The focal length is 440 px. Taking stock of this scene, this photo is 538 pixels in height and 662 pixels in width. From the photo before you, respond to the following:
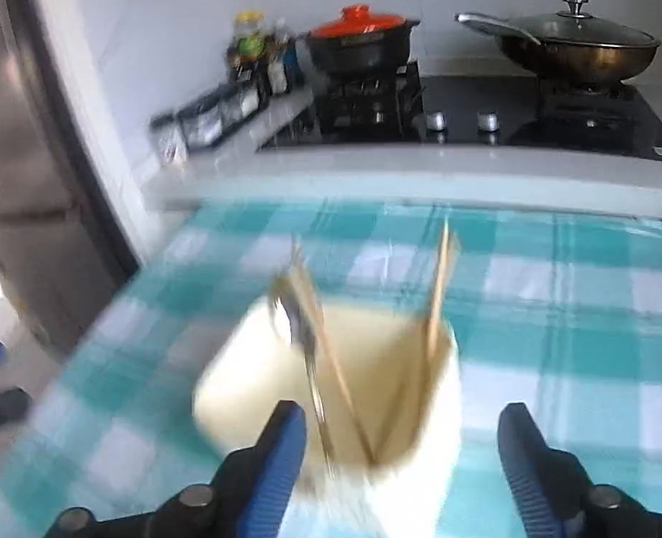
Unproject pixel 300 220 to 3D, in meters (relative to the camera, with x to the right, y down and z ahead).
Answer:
(-0.049, -0.075, 0.683)

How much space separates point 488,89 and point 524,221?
452mm

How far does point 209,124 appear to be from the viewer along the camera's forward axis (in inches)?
34.88

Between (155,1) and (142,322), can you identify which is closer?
(142,322)

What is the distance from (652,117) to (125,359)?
3.177 feet

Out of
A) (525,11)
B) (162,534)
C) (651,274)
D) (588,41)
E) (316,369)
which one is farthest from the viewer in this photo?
(525,11)

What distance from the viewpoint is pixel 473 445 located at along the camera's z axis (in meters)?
0.341

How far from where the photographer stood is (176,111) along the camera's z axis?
34.17 inches

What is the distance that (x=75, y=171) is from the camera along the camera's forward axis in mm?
805

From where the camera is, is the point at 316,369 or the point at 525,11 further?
the point at 525,11

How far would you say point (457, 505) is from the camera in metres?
0.302

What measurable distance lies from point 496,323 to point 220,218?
1.661 ft

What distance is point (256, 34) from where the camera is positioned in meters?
1.024

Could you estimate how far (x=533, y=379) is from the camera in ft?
1.224

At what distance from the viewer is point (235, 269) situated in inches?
24.71

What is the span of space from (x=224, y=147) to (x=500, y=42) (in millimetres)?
585

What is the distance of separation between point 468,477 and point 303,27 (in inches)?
45.33

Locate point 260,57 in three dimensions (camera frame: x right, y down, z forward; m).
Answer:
(-0.199, -0.546, 1.054)

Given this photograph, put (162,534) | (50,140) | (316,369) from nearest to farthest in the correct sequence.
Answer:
(162,534) < (316,369) < (50,140)

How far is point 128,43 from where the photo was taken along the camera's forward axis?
0.760 m

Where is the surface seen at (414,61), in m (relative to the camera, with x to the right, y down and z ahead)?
(0.169, -0.458, 0.886)

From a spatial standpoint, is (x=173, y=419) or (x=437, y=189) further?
(x=437, y=189)

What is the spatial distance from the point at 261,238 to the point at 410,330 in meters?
0.412
